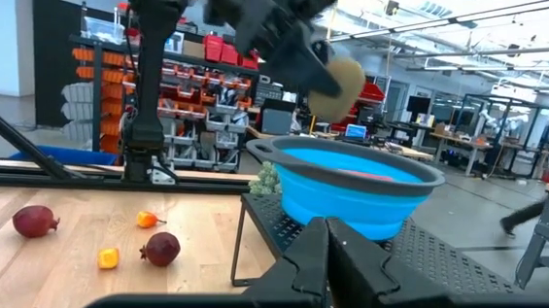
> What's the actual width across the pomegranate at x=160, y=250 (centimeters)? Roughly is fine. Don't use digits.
Four centimetres
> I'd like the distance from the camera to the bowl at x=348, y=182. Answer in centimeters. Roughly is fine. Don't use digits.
Twenty-seven centimetres
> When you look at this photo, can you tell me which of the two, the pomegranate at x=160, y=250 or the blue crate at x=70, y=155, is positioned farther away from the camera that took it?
The blue crate
